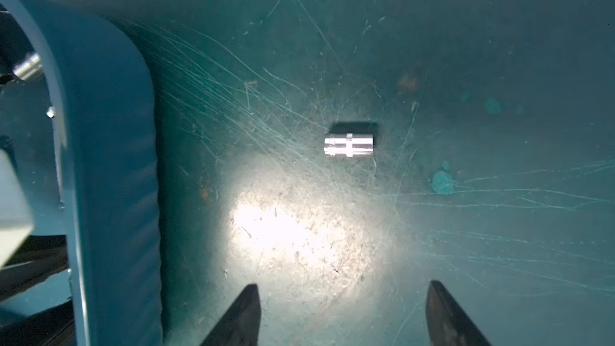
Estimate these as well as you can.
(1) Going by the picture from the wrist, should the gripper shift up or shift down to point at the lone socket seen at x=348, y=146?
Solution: up
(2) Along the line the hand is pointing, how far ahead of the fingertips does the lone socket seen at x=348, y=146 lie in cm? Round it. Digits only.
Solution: 8
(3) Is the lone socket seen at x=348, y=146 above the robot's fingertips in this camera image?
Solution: yes
